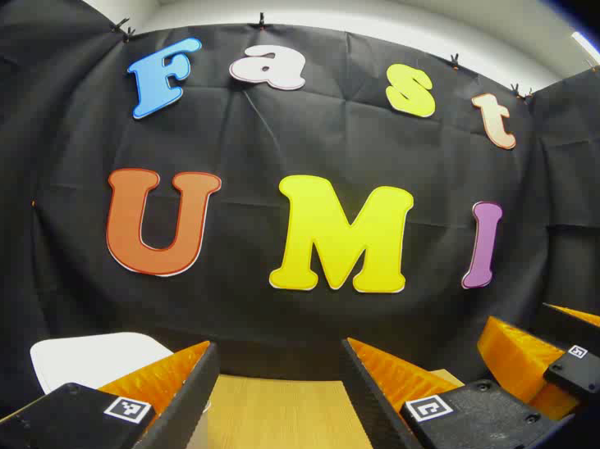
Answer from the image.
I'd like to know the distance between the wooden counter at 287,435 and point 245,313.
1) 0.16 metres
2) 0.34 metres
2

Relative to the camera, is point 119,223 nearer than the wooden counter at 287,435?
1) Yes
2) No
2

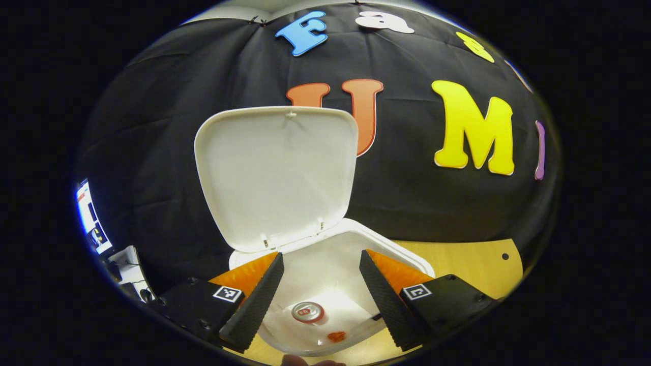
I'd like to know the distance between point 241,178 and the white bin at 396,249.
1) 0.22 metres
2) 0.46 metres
1

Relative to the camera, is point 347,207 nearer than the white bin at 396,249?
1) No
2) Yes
1

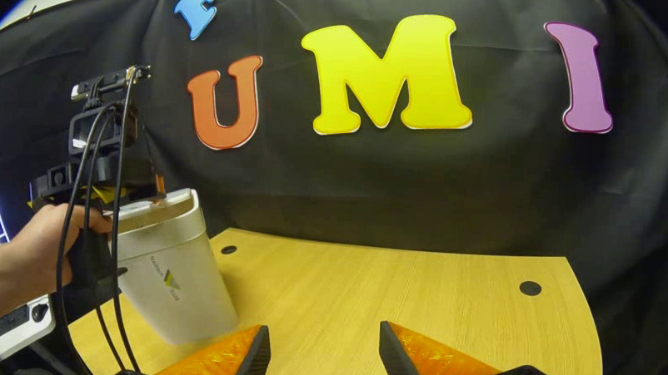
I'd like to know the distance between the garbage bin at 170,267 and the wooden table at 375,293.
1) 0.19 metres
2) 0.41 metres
2

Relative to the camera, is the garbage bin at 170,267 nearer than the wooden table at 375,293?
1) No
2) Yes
2

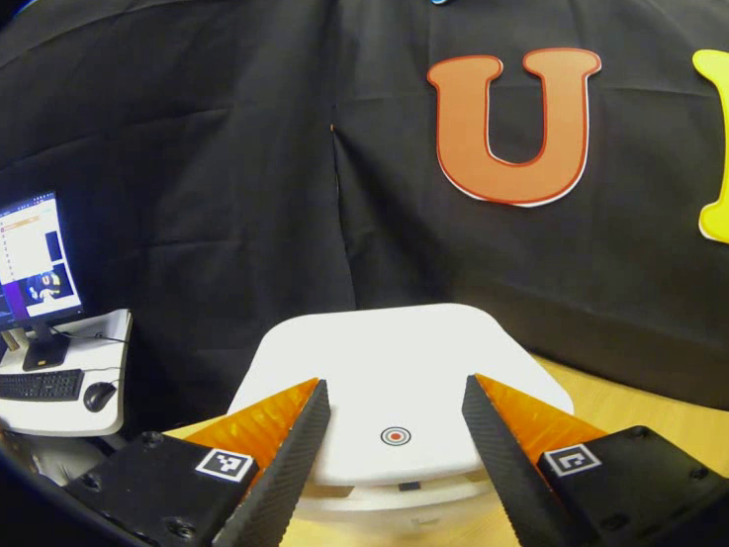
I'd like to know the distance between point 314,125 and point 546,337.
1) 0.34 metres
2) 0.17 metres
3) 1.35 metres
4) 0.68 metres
4

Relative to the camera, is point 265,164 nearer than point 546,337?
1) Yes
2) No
2

